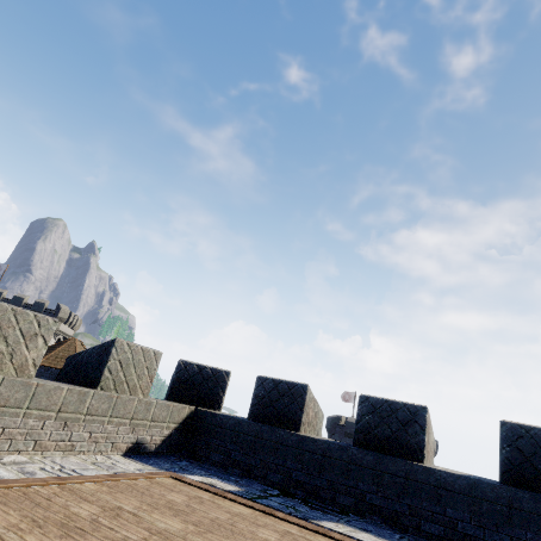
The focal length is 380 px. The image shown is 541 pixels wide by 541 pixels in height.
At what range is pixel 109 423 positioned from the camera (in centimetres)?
745

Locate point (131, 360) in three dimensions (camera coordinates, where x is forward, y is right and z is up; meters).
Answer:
(8.15, -2.79, -1.84)

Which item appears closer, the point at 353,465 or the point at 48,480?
the point at 48,480

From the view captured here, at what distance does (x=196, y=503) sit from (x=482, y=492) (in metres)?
4.47

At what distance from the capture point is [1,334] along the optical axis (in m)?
6.12

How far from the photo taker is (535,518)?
5722 mm

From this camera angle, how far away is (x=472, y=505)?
6153 millimetres

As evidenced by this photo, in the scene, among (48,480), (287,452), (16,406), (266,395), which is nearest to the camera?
(48,480)

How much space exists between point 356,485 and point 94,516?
4585 mm

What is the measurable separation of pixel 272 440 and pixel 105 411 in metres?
3.29

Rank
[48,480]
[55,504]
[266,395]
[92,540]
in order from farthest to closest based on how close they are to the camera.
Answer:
[266,395]
[48,480]
[55,504]
[92,540]

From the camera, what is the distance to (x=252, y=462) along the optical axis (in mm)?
8218

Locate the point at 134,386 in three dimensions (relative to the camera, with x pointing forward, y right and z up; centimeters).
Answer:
(823, -276, -239)

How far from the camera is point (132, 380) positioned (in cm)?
820

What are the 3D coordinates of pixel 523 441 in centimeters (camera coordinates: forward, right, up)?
(633, 428, -289)

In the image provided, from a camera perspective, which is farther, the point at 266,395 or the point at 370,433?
the point at 266,395

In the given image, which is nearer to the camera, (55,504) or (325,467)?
(55,504)

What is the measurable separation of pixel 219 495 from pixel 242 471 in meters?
2.15

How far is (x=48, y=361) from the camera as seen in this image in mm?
28668

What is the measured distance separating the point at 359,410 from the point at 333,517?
2006mm

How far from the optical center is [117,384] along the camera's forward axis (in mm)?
7889

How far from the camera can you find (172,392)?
9.62 m

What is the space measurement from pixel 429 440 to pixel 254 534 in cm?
415
